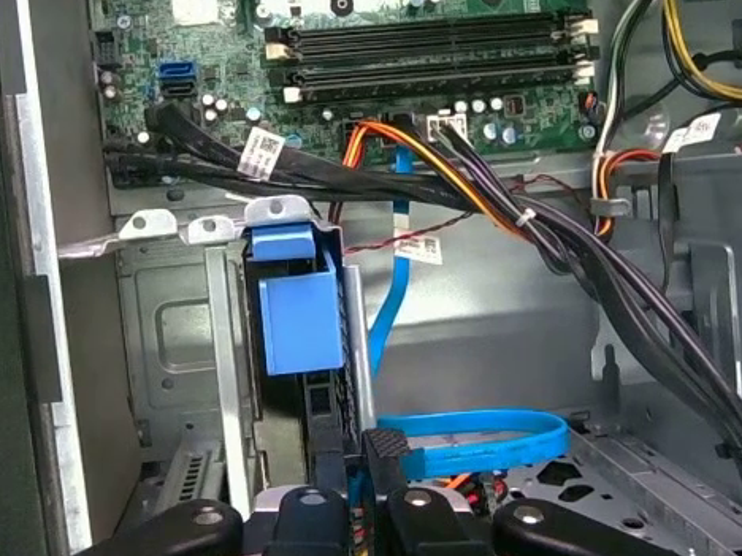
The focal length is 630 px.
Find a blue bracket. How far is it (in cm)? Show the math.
Pixel: (302, 308)
Edges: (289, 223), (306, 371)
Size in the image = √((306 - 289)² + (371 - 223)²) = 149 px
Real size ≈ 4.0 cm
Distance = focal length × real size / size in the image = 630 × 4.0 / 149 = 16.9 cm
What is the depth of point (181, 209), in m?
0.317
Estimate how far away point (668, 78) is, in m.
0.331
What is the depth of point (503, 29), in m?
0.310
